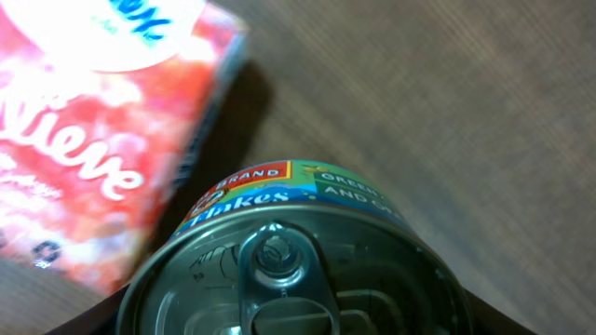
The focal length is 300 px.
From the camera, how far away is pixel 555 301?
0.126 metres

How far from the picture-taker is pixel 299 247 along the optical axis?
0.215 feet

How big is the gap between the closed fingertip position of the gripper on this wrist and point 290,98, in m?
0.058

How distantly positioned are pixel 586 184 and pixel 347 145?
0.343ft

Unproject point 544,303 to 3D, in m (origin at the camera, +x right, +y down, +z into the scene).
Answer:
(0.104, 0.057, 0.125)

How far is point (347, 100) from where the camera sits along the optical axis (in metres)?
0.103

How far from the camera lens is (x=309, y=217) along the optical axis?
0.211ft

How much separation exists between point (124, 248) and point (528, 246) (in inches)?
5.67

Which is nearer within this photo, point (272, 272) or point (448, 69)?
point (272, 272)

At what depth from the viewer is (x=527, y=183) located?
119mm

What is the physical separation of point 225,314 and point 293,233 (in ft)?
0.091

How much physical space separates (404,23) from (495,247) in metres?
0.093

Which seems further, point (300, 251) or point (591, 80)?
point (591, 80)

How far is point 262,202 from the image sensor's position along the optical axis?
6.6cm

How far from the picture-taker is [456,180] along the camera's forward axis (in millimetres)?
113

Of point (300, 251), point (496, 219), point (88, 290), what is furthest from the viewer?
point (496, 219)

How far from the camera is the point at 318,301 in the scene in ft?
0.225

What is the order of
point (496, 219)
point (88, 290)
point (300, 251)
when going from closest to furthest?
1. point (300, 251)
2. point (88, 290)
3. point (496, 219)

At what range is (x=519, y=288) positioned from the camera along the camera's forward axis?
0.122 metres

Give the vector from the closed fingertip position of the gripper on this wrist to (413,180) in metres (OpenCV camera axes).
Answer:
(0.043, -0.030, 0.015)

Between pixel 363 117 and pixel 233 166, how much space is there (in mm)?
47

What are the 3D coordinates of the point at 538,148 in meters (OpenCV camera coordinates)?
(0.096, -0.007, 0.118)

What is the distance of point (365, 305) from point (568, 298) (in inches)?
4.54

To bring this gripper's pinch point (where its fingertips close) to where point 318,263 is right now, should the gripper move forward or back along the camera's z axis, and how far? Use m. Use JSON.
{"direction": "back", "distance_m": 0.029}

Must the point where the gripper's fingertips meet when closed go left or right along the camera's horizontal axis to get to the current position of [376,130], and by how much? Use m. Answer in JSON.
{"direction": "right", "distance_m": 0.029}

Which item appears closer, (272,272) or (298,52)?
(272,272)

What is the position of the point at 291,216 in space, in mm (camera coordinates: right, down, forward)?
(-1, 11, 64)
